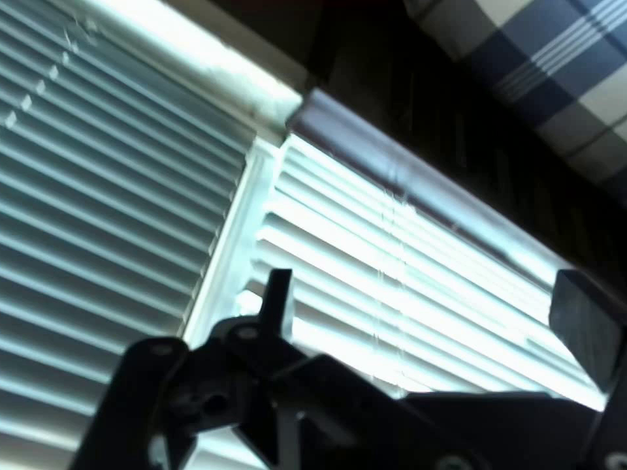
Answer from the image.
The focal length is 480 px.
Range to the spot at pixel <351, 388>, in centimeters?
8.8cm
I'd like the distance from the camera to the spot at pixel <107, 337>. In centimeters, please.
33.5cm
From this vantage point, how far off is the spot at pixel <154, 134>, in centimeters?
44.3cm
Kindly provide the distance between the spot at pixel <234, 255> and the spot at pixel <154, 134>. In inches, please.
5.3in
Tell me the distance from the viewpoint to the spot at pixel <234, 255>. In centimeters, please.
43.6cm
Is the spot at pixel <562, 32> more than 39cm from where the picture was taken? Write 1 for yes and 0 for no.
1
